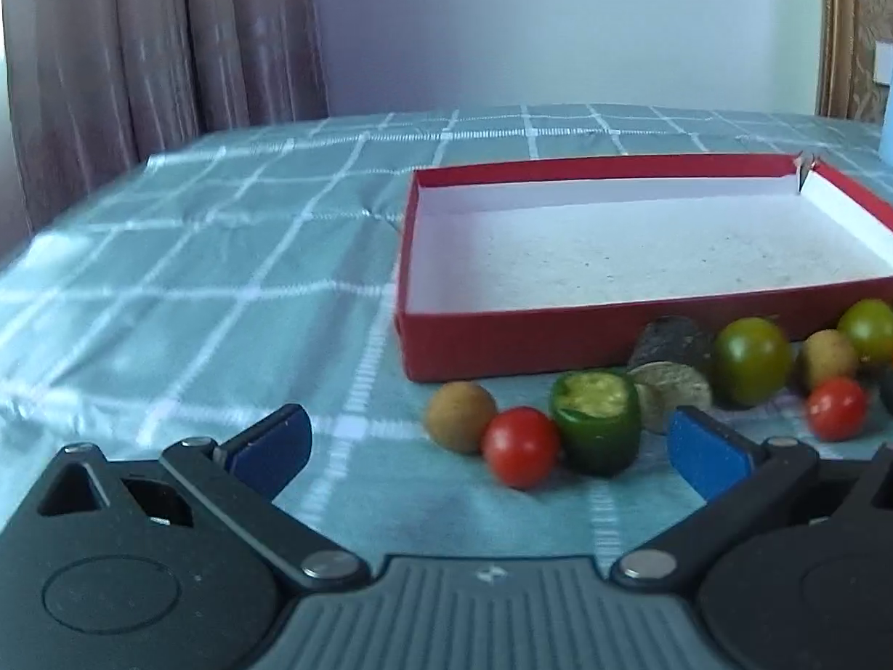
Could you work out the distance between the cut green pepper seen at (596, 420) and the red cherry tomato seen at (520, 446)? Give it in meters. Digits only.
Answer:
0.025
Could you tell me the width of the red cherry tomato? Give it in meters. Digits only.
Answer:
0.026
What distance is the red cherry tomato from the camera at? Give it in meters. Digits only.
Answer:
0.167
